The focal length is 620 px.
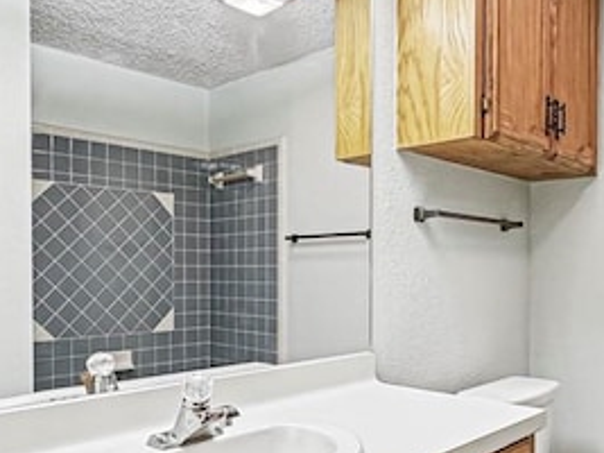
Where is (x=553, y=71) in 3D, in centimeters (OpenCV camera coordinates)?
(82, -49, 203)

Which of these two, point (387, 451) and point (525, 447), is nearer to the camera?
point (387, 451)

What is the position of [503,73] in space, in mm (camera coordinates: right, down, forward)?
(576, -419, 1779)

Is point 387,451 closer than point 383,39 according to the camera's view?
Yes

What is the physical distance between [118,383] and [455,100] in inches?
44.8

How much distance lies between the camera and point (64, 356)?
1.18 metres

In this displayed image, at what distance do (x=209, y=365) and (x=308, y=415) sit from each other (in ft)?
0.81

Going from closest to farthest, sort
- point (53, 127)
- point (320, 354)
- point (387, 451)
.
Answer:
1. point (387, 451)
2. point (53, 127)
3. point (320, 354)

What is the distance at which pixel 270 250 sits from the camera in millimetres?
1515

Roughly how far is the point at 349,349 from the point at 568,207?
1.22 meters

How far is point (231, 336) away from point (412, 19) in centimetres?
106

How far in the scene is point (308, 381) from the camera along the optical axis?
61.3 inches

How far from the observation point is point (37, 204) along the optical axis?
118cm

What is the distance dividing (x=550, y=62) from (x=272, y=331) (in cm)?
128

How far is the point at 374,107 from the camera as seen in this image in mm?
1790

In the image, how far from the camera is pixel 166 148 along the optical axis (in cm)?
136

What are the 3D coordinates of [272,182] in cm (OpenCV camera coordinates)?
(-6, -9, 153)

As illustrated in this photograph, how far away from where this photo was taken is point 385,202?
5.95ft

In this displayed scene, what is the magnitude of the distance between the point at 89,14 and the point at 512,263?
172cm

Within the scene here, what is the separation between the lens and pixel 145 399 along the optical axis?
48.8 inches

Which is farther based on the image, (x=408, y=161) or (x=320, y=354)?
(x=408, y=161)

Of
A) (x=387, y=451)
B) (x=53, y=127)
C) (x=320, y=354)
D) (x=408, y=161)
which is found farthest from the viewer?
(x=408, y=161)

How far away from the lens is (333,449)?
110cm
